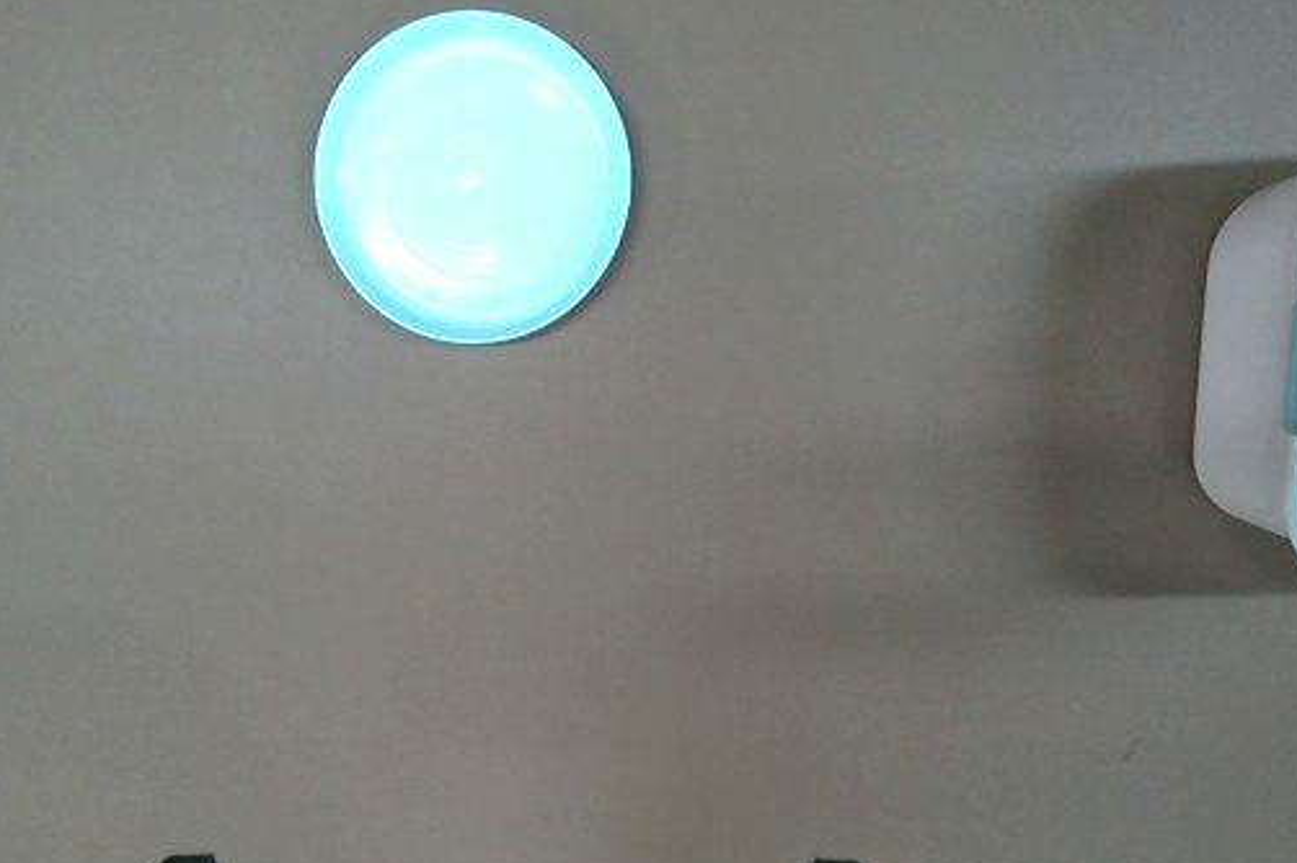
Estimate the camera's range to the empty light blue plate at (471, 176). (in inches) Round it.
23 inches
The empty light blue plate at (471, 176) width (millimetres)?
186 millimetres
